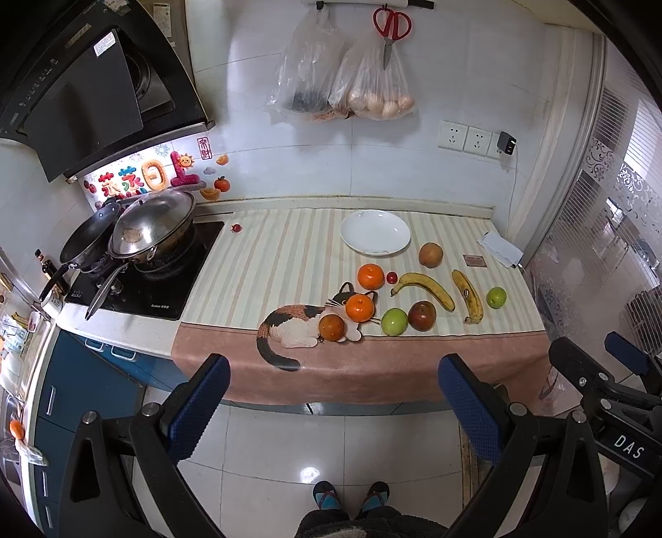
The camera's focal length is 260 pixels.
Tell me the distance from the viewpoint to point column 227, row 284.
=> about 63.6 centimeters
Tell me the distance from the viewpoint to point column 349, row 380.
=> about 49.8 centimeters
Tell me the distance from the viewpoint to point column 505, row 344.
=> about 50.3 centimeters
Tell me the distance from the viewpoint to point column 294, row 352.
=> about 51.5 centimeters
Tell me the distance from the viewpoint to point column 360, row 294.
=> about 56.4 centimeters
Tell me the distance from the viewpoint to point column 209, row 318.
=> about 57.0 centimeters
